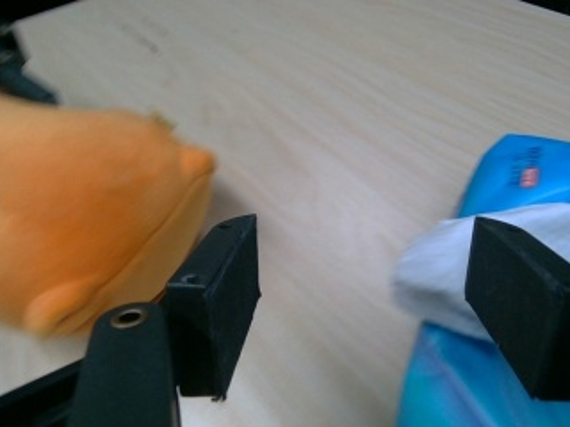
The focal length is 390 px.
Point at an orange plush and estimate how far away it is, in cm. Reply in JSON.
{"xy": [81, 187], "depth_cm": 15.1}
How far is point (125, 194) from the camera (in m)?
0.160
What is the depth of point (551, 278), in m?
0.068
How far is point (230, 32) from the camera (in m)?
0.419
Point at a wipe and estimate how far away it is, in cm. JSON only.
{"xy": [563, 225], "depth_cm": 11.1}
